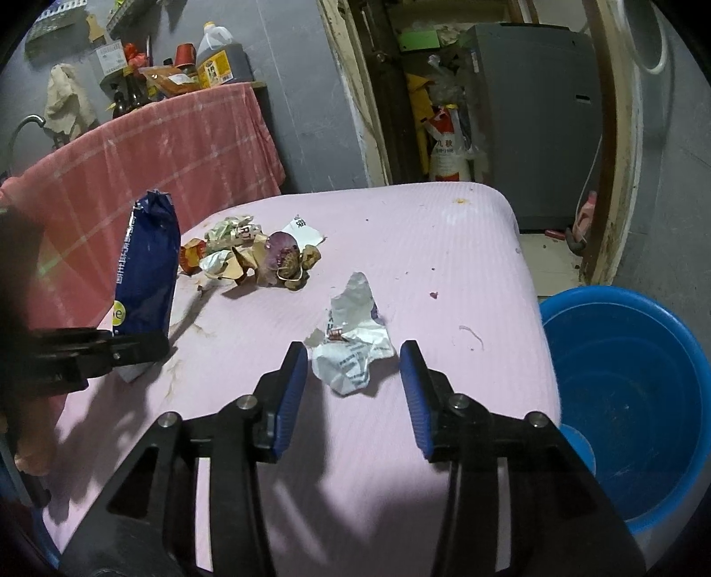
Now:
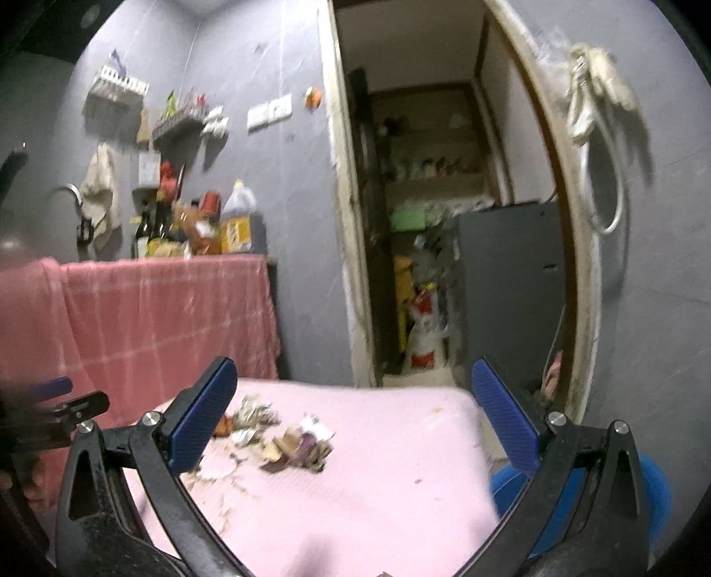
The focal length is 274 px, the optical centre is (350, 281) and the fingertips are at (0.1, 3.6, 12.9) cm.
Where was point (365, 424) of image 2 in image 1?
[366, 221]
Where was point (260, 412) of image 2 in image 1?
[238, 230]
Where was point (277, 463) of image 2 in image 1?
[244, 284]
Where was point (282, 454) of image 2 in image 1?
[252, 269]
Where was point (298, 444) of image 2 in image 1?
[266, 249]
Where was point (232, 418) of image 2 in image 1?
[205, 244]
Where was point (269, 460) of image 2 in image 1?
[231, 280]
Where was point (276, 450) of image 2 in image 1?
[239, 265]
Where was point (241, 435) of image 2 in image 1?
[211, 259]
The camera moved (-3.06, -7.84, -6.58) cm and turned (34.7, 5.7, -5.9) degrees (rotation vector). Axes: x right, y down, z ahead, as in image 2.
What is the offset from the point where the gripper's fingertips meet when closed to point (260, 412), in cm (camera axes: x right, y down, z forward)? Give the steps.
In image 1: (238, 230)
Lens distortion: too large to triangulate
Depth: about 32.0 cm
Right of the camera: about -11.9 cm
Down from the camera: about 17.4 cm
Offset = (right, down, depth) - fingertips = (-11.9, 17.4, 32.0) - (0.1, 3.6, 12.9) = (-12.0, 13.8, 19.1) cm
Is that point where the fingertips would close? no
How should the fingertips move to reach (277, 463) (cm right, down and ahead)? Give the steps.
In image 1: (244, 284)
Lens distortion: too large to triangulate
Depth: about 22.4 cm
Right of the camera: about -7.3 cm
Down from the camera: about 18.3 cm
Offset = (right, down, depth) - fingertips = (-7.3, 18.3, 22.4) - (0.1, 3.6, 12.9) = (-7.4, 14.7, 9.5) cm
Is that point where the fingertips would close? no
